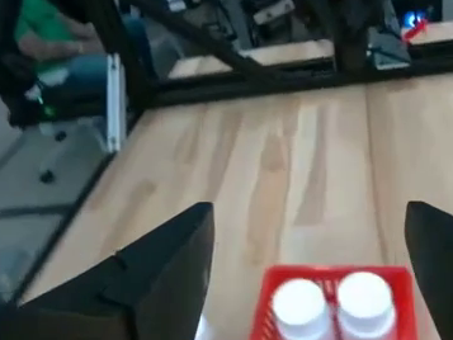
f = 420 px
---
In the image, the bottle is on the right.
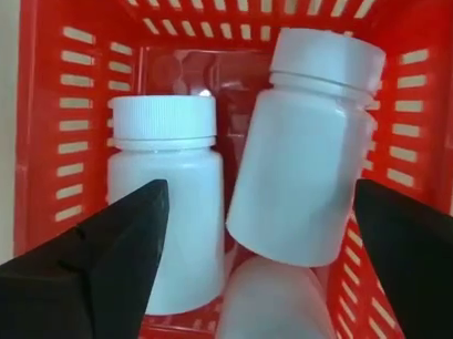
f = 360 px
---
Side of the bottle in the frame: right.
